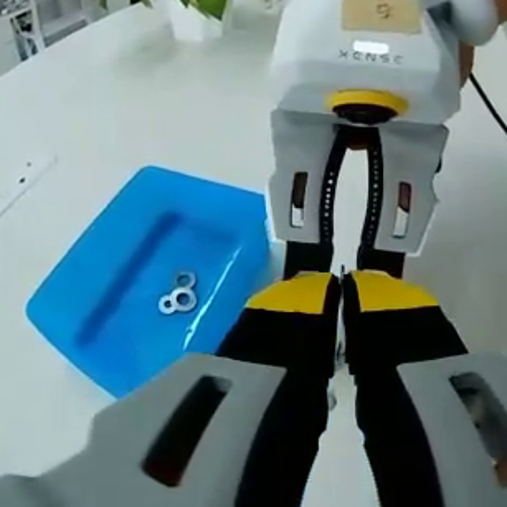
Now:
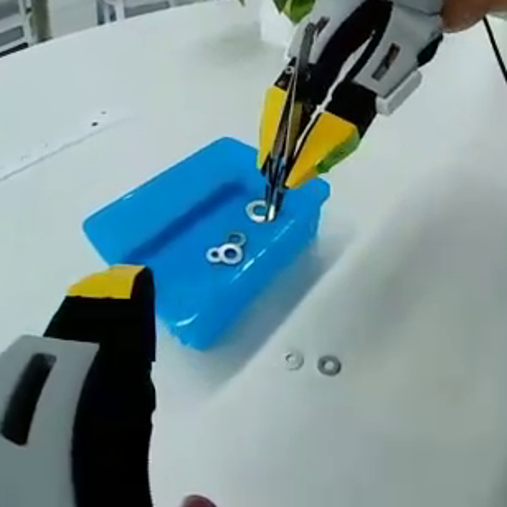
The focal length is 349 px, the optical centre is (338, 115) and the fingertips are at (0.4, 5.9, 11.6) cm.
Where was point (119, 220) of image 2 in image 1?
[60, 291]
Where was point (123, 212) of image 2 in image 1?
[62, 281]
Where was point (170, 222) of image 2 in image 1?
[114, 278]
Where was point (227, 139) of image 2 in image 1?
[149, 168]
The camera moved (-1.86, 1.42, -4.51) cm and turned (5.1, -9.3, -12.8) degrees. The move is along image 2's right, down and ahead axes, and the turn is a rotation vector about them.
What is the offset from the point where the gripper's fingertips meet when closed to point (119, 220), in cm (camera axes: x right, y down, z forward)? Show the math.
In image 1: (60, 291)
Lens distortion: too large to triangulate
Depth by eye ~ 22.5 cm
Right of the camera ~ -17.1 cm
Down from the camera ~ 8.2 cm
From the fingertips = (right, down, depth) - fingertips = (-17.1, 8.2, 22.5) - (0.4, 5.9, 11.6) = (-17.5, 2.3, 10.9) cm
If I closed now, would that point be between the fingertips? no
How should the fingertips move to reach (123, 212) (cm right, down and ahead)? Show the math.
In image 1: (62, 281)
Lens distortion: too large to triangulate
Depth by eye ~ 22.8 cm
Right of the camera ~ -16.9 cm
Down from the camera ~ 7.6 cm
From the fingertips = (right, down, depth) - fingertips = (-16.9, 7.6, 22.8) - (0.4, 5.9, 11.6) = (-17.3, 1.7, 11.2) cm
If I closed now, would that point be between the fingertips? no
